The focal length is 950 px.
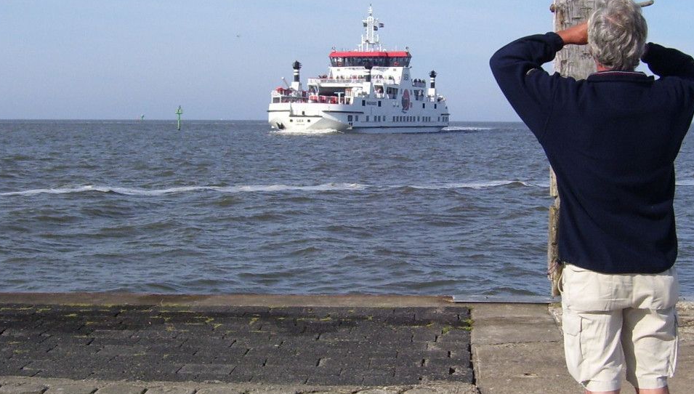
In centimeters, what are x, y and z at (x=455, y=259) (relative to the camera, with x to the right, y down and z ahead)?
(138, 80, 1215)

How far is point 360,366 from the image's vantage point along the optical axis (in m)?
4.49

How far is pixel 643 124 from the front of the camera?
2.60 m

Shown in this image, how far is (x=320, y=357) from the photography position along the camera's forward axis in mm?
4650

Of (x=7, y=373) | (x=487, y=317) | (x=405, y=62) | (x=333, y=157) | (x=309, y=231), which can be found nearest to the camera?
(x=7, y=373)

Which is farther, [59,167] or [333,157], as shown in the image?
[333,157]

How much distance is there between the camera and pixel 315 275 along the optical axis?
11096mm

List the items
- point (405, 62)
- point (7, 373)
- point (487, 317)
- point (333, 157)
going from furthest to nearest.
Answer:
point (405, 62) > point (333, 157) > point (487, 317) > point (7, 373)

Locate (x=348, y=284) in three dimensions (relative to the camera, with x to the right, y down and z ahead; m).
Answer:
(0.02, 0.97, 10.57)

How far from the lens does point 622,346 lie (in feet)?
9.10

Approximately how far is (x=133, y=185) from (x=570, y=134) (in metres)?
23.0

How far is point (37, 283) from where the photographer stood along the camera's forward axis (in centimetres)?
1077

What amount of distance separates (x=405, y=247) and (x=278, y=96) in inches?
2128

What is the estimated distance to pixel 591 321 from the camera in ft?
8.76

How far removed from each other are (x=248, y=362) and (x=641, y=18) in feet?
8.76

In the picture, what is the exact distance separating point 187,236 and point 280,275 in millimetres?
3785

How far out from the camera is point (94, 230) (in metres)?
15.5

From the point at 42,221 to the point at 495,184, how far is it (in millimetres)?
12922

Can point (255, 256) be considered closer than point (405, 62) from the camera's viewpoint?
Yes

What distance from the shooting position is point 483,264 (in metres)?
11.8

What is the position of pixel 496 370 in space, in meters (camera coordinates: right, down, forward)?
(0.69, 0.79, 4.37)

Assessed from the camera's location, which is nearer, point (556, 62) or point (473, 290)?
point (556, 62)

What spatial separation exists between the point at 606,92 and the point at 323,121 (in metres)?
62.4
